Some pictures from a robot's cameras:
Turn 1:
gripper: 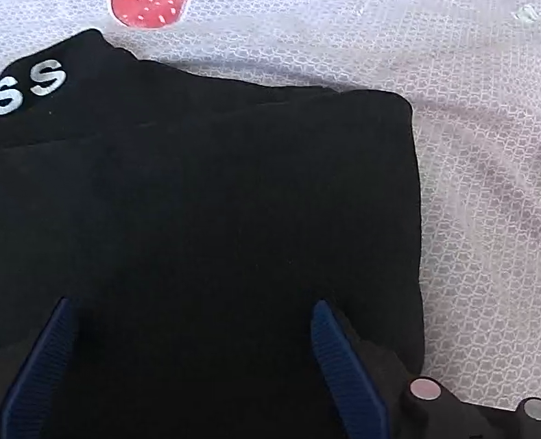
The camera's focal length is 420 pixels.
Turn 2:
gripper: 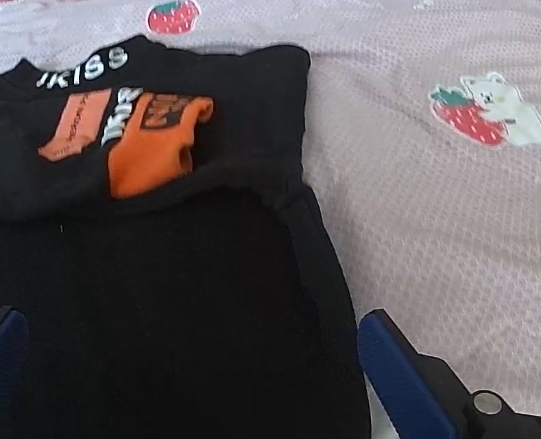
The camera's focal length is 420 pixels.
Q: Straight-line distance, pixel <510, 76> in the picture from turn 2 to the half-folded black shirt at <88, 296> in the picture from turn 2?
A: 0.359 m.
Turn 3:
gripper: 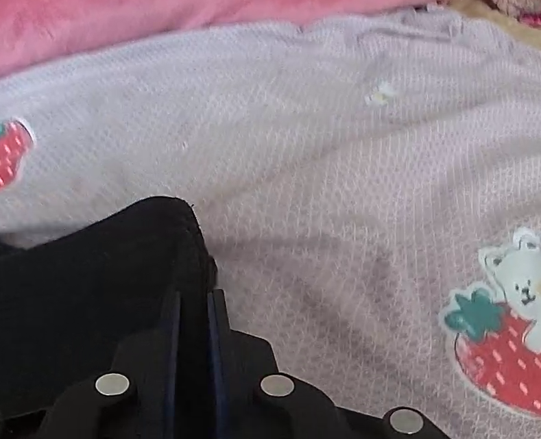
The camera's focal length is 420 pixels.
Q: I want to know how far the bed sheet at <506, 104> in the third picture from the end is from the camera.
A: 0.182 m.
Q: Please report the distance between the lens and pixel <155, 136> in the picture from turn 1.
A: 0.158 m.
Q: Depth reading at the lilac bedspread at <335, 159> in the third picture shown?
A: 0.227 m.
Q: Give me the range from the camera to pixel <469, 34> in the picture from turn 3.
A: 0.395 m.
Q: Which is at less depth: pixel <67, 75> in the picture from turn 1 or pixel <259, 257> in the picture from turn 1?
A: Pixel <259, 257> in the picture from turn 1.
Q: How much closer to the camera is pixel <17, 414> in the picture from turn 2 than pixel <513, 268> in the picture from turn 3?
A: 0.035 m.
